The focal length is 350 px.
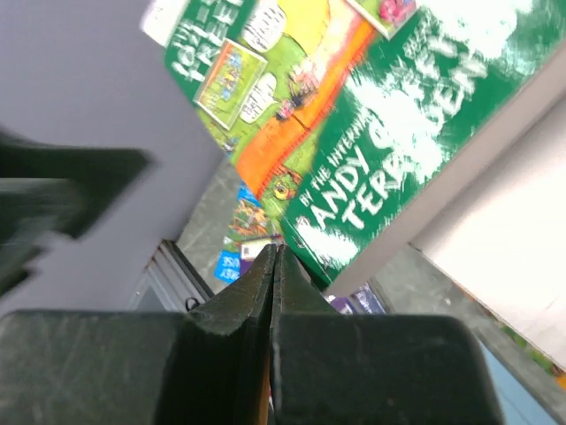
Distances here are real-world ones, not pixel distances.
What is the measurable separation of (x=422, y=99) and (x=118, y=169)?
0.17 meters

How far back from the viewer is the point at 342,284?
0.421 ft

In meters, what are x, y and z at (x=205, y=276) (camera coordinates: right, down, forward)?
(-0.171, 0.134, 0.704)

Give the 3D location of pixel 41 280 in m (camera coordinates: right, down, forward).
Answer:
(-0.483, 0.135, 0.667)

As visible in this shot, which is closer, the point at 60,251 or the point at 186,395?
the point at 186,395

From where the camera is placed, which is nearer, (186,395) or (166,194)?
(186,395)

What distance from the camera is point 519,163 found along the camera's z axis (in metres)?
0.12

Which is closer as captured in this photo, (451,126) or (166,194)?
(451,126)

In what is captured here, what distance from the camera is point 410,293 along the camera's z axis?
18.16 inches

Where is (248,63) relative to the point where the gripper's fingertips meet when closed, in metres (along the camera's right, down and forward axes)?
(-0.015, -0.091, 0.021)

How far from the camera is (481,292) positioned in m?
0.11

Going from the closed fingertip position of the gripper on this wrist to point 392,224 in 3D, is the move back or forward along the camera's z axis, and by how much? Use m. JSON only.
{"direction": "back", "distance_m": 0.035}

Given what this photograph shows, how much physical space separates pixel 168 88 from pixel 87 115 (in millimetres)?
146

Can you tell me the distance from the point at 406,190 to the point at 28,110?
24.09 inches

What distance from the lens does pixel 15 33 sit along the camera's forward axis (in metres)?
0.47

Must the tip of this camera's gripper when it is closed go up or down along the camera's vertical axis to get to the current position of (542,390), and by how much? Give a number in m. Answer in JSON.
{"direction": "down", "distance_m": 0.170}

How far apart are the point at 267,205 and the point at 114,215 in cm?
64.6

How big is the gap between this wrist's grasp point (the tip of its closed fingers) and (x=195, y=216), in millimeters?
649

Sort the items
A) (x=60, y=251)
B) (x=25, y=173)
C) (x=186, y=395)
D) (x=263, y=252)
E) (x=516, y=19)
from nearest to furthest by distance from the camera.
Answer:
(x=186, y=395), (x=516, y=19), (x=263, y=252), (x=25, y=173), (x=60, y=251)

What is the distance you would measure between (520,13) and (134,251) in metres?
0.80

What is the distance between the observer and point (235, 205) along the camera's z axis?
2.280ft

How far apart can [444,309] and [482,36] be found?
398 mm

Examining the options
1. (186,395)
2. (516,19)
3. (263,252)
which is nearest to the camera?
(186,395)

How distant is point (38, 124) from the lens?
53.6 centimetres

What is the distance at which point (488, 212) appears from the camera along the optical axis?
11.8 cm

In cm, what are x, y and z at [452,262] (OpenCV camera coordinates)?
(5.7, 1.8, 12.0)

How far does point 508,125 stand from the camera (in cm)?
10.6
